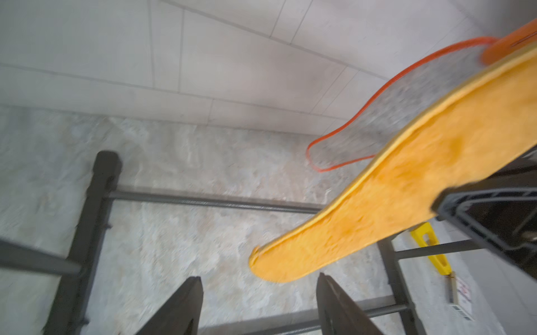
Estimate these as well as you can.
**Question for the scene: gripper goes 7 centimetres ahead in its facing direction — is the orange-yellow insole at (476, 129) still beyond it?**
no

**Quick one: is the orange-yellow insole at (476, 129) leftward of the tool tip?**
no

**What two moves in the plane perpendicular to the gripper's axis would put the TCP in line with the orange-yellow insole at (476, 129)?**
right by 12.7 centimetres, up by 6.1 centimetres

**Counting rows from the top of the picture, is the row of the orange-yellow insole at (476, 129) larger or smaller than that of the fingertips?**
smaller

